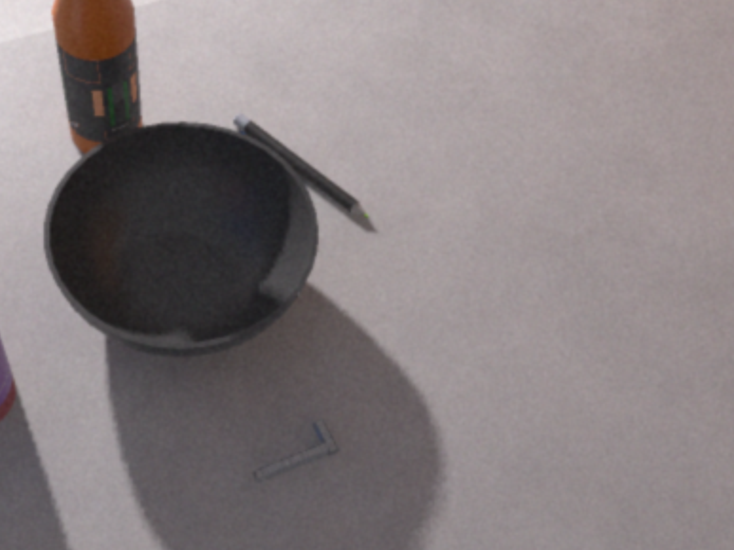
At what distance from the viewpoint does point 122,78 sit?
578 millimetres

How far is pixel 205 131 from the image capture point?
584mm

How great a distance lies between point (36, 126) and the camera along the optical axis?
24.88 inches

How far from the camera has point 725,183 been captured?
2.226ft

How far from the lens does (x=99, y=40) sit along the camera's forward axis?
1.792 feet

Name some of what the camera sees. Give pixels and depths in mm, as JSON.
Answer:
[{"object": "bowl", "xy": [181, 238], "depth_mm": 597}]

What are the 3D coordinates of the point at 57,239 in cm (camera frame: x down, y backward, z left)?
(-1.9, -54.4, 16.5)

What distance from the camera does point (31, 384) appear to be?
538 mm

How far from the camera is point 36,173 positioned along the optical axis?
2.010 ft

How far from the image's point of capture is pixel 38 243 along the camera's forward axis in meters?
0.586

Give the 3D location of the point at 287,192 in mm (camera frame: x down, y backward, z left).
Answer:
(-46, -581, 44)
